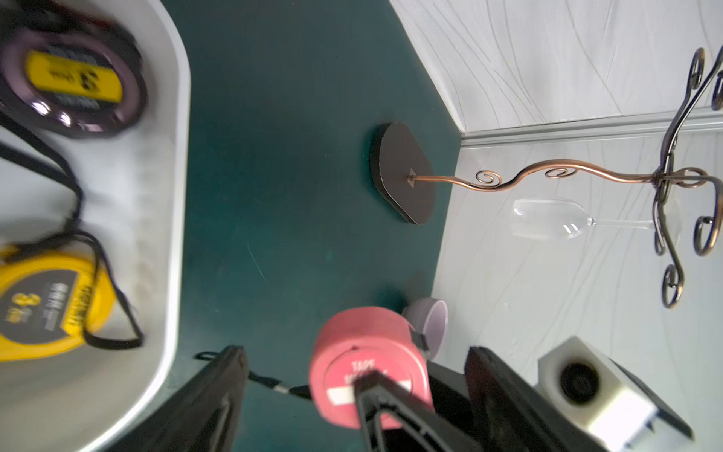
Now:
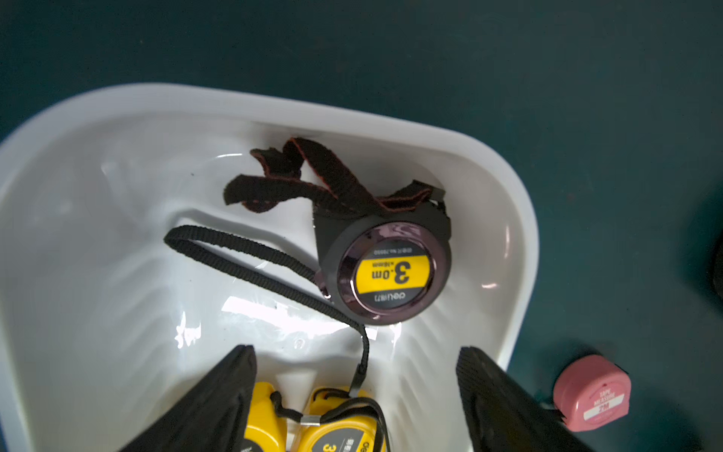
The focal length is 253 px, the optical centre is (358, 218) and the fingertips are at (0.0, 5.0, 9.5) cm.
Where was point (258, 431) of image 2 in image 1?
out of view
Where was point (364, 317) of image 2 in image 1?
[51, 121]
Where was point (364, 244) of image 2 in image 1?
[35, 38]
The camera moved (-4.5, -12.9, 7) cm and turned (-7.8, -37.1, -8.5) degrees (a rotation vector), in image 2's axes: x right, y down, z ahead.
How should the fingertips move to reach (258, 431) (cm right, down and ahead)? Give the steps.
In image 1: out of view, so can't triangulate
Depth ≈ 13.4 cm
Right of the camera ≈ -5.3 cm
Down from the camera ≈ 10.6 cm
From the fingertips = (right, down, depth) - fingertips = (-5.3, 10.6, 13.4) - (0.0, 5.0, 9.5) = (-5.3, 5.6, 3.9) cm
Between the fingers? no
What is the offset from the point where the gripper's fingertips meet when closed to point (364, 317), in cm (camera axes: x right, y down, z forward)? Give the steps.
In image 1: (51, 121)
Lens distortion: small
With the camera's turn undone = (51, 121) rotated by (7.8, 37.1, 8.5) degrees = (303, 100)
Disparity in y = 100 - 317 = -217 px
Pixels from centre = 100 - 218 = -118 px
Depth = (focal length * move down - pixels from centre * move ahead) / disparity = (253 * (-12.9) - (-118) * 7) / (-217) = (-3263.7 - (-826)) / (-217) = -2437.7 / (-217) = 11.2 cm
Right of the camera ≈ 0.3 cm
Down from the camera ≈ 4.1 cm
From the fingertips = (right, down, depth) - fingertips = (0.3, 4.1, 11.2) - (0.0, 5.0, 9.5) = (0.3, -0.9, 1.7) cm
Between the fingers? no
